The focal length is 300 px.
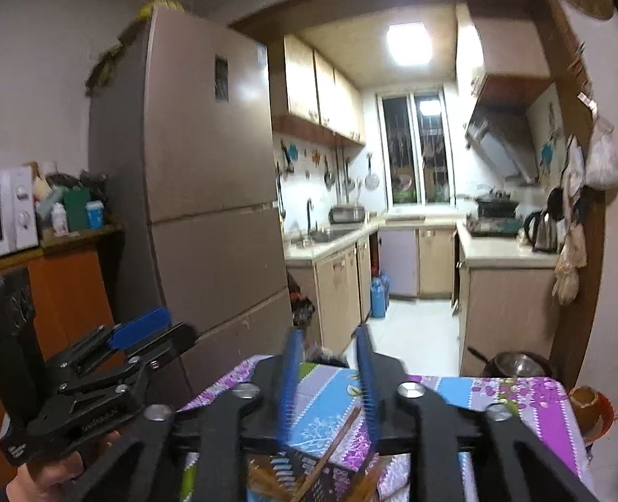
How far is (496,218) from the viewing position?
1630 millimetres

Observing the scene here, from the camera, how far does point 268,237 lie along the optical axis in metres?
1.117

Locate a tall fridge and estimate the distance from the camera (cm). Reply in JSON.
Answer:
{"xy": [212, 198], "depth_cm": 87.7}

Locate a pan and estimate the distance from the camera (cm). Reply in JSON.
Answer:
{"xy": [513, 364], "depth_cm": 110.4}

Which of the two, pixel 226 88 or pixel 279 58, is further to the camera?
pixel 279 58

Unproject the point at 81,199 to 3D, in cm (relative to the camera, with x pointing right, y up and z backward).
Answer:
(-70.2, 16.1, -70.3)

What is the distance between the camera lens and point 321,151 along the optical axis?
2978 mm

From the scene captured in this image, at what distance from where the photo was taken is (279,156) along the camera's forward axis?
7.565 feet

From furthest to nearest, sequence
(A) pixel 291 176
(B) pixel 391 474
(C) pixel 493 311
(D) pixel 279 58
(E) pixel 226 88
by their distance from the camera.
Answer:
1. (A) pixel 291 176
2. (D) pixel 279 58
3. (C) pixel 493 311
4. (E) pixel 226 88
5. (B) pixel 391 474

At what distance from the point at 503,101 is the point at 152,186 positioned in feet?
6.178

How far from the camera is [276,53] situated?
163.0 cm

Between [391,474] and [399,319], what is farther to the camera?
[399,319]

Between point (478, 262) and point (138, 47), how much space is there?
160.0cm

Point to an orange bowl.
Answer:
[589,404]

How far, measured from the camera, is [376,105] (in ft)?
9.978

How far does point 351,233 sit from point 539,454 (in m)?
2.391

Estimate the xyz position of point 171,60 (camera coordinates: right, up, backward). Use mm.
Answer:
(-418, 567, -680)

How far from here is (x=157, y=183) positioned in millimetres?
709

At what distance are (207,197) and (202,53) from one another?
1.608 feet

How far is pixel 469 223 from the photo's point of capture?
190.8 cm
